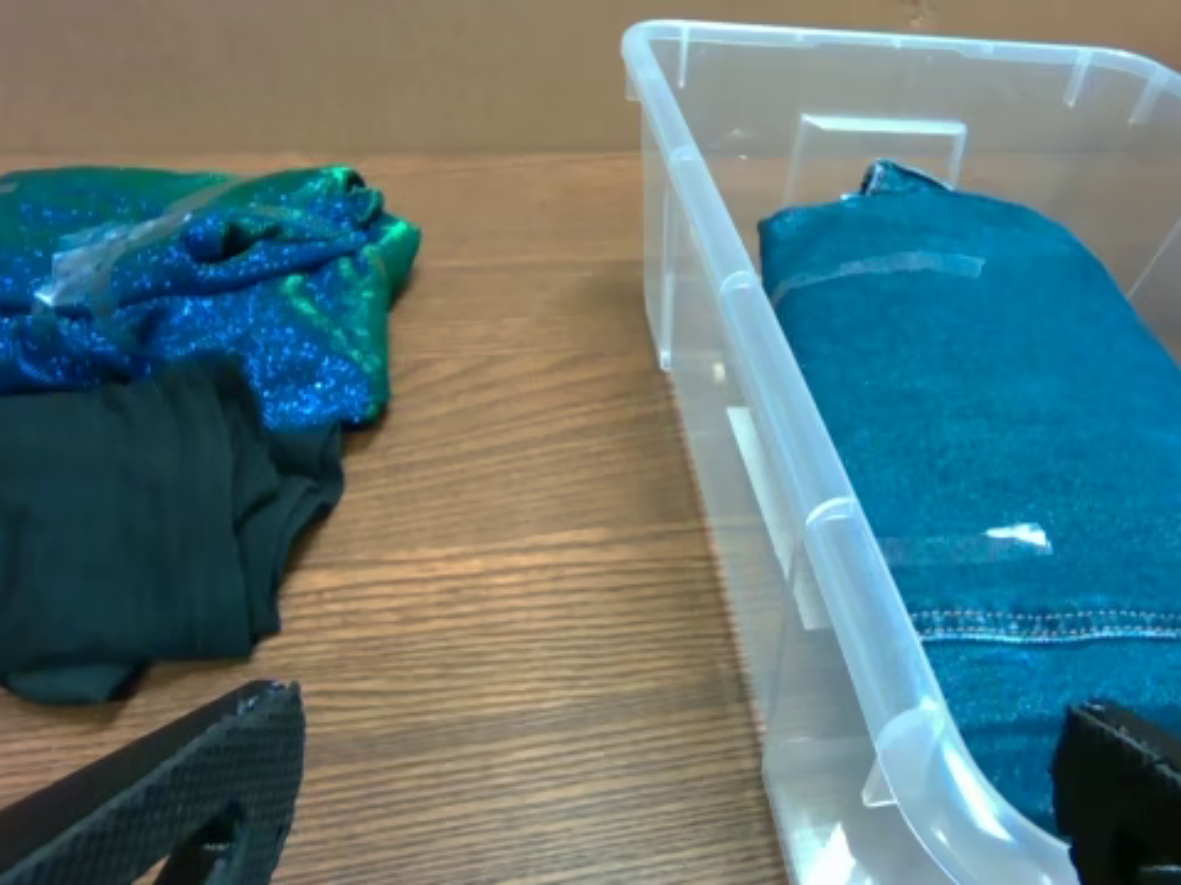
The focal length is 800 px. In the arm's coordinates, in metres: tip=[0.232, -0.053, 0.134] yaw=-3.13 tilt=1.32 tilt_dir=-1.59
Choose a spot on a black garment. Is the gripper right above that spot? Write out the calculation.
Black garment: pixel (144, 501)
Going straight down, the gripper lands: below the image
Error right in the image: about -0.165 m
Error up in the image: about 0.133 m
Image right, in the arm's axes = (cos(yaw), sin(yaw)) = (cos(-3.13), sin(-3.13)) = (-1.000, -0.012)
Image up, in the arm's axes = (-sin(yaw), cos(yaw)) = (0.012, -1.000)
Move = error right * image right + error up * image up = -0.165 * (-1.000, -0.012) + 0.133 * (0.012, -1.000) = (0.167, -0.131) m
Goal = tip + move = (0.232, -0.053) + (0.167, -0.131) = (0.399, -0.184) m
Distance to move = sqrt(0.167^2 + (-0.131)^2) = 0.212 m
Lined up (within 0.02 m)? 0.212 >= 0.02, so no
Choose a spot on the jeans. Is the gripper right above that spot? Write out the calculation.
Jeans: pixel (1118, 570)
Going straight down, the gripper lands: below the image
Error right in the image: about 0.144 m
Error up in the image: about 0.111 m
Image right, in the arm's axes = (cos(yaw), sin(yaw)) = (cos(-3.13), sin(-3.13)) = (-1.000, -0.012)
Image up, in the arm's axes = (-sin(yaw), cos(yaw)) = (0.012, -1.000)
Move = error right * image right + error up * image up = 0.144 * (-1.000, -0.012) + 0.111 * (0.012, -1.000) = (-0.143, -0.113) m
Goal = tip + move = (0.232, -0.053) + (-0.143, -0.113) = (0.089, -0.166) m
Distance to move = sqrt((-0.143)^2 + (-0.113)^2) = 0.182 m
Lined up (within 0.02 m)? 0.182 >= 0.02, so no
